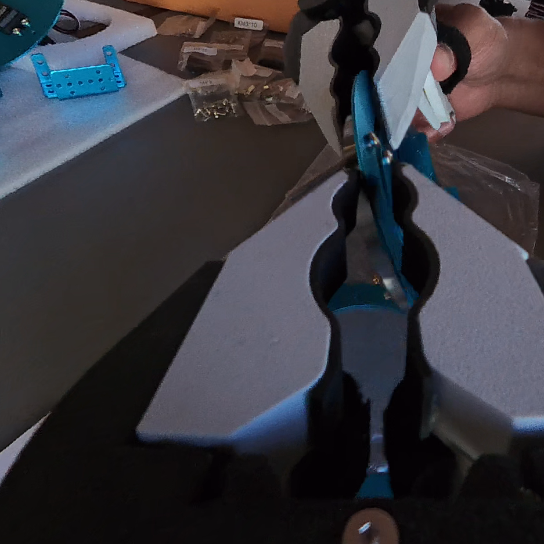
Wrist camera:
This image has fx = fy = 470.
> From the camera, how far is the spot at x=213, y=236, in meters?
0.308 meters from the camera.
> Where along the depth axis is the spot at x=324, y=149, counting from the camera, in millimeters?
Around 360 millimeters.
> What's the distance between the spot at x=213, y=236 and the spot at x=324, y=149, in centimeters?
The distance is about 11.8 centimeters.
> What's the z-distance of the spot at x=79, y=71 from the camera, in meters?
0.383 meters.
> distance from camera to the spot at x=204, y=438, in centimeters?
Roughly 7.1 centimeters.
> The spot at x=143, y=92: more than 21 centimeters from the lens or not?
Yes.
